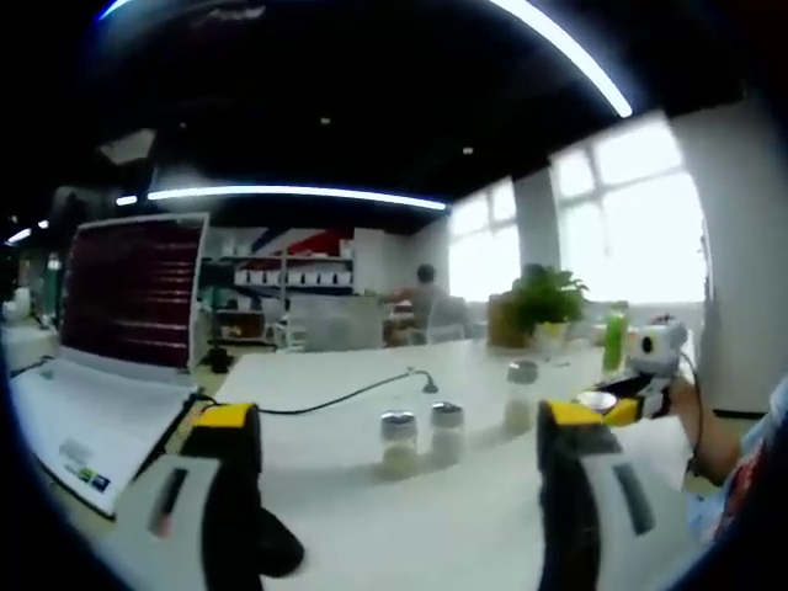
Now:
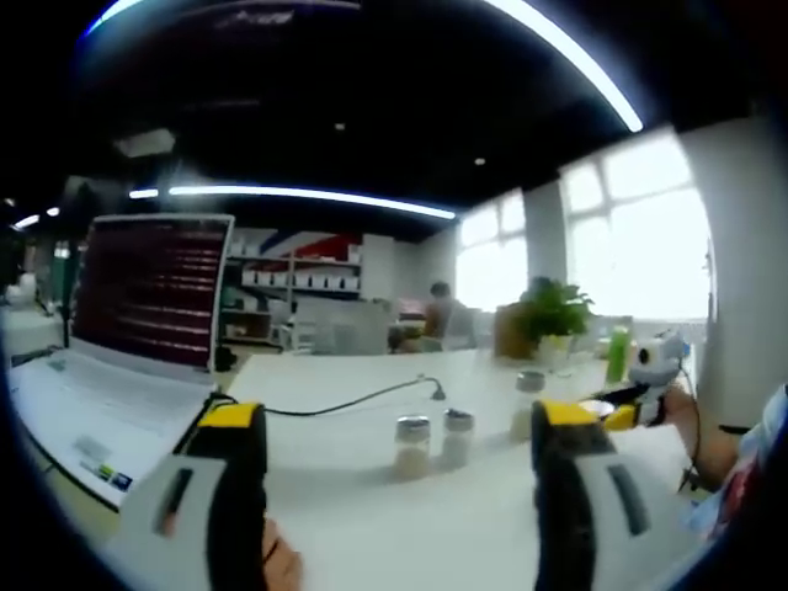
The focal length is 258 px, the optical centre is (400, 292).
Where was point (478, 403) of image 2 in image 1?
[470, 395]
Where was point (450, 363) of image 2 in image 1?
[441, 355]
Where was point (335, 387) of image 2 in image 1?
[326, 383]
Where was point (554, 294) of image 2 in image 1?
[548, 281]
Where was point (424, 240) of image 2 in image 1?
[415, 232]
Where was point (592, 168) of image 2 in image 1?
[583, 154]
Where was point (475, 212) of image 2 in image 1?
[466, 202]
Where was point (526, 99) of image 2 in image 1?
[513, 86]
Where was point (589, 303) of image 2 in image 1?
[583, 289]
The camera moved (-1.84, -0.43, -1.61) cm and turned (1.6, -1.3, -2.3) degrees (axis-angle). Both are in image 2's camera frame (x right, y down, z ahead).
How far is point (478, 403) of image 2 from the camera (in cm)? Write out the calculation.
Same point in image 1: (470, 395)
Lens distortion: too large to triangulate
Estimated depth ≈ 58.8 cm
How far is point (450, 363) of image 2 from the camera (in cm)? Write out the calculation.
Same point in image 1: (441, 355)
Lens distortion: small
With the camera's turn undone = (441, 355) rotated by (-1.6, 1.3, 2.3) degrees = (445, 365)
Parallax in x = 445 - 450 = -5 px, too small to triangulate
Estimated depth ≈ 106.6 cm
